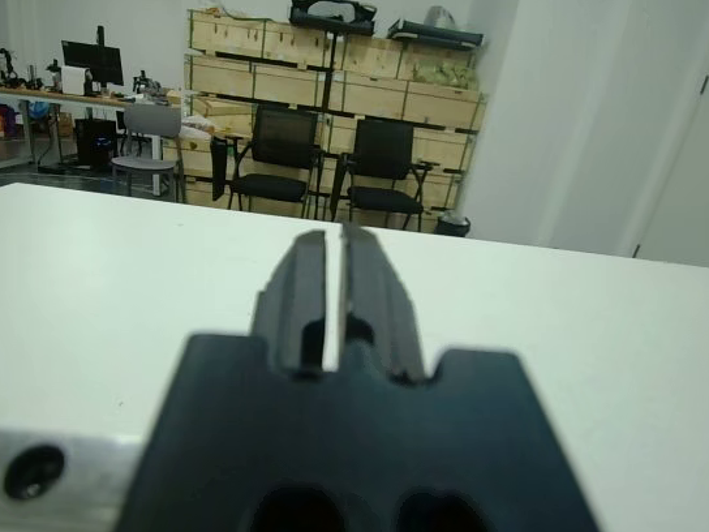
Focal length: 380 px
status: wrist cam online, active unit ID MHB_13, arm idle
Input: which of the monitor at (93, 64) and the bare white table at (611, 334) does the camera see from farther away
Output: The farther one is the monitor.
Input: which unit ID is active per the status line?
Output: MHB_13
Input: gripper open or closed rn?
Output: nearly closed, just a thin gap
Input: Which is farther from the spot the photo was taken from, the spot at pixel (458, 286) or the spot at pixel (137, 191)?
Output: It's the spot at pixel (137, 191).
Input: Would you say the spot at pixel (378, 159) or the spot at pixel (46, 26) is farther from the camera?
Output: The spot at pixel (46, 26), it's more distant.
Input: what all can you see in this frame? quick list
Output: gripper, white table, chairs, wooden crates, monitor, desk
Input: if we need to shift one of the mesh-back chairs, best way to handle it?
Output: hold it by the frame or armrests, not the mesh
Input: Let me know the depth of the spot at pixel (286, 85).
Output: About 277 centimetres from the camera.
